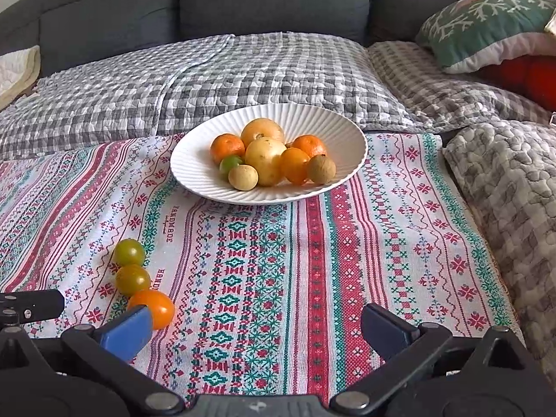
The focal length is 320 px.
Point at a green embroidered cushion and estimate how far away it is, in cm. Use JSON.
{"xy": [493, 26], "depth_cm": 31.2}
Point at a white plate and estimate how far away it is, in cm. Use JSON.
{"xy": [193, 167], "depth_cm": 34.0}
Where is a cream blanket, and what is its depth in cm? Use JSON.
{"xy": [0, 83], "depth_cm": 85.5}
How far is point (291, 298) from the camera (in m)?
0.240
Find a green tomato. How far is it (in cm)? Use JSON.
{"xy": [128, 251], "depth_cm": 27.0}
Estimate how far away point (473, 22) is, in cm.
33.8
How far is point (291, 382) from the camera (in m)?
0.191
